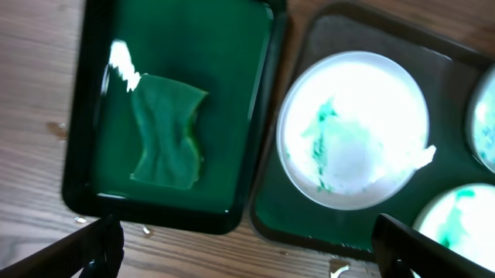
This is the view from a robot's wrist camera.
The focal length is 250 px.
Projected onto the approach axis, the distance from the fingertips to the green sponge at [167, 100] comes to 7 inches.
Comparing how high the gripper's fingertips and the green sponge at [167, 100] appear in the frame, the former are lower.
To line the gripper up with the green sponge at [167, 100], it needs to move 3 inches to the left.
